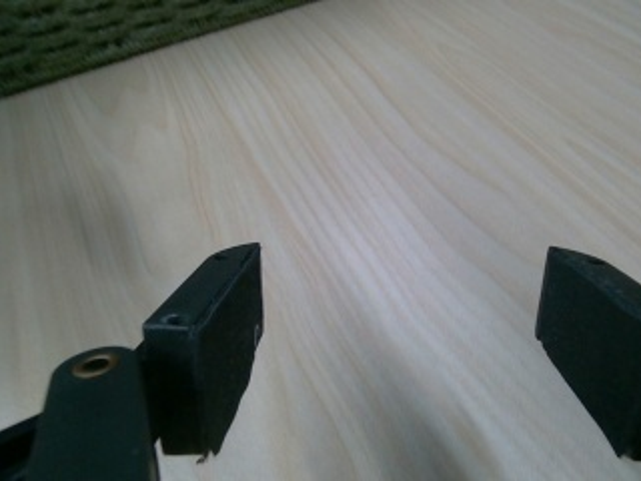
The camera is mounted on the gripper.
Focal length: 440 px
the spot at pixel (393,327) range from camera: 15.4 cm
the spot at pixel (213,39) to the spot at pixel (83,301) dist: 18.1 cm
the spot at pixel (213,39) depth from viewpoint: 27.7 cm
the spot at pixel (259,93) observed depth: 24.0 cm
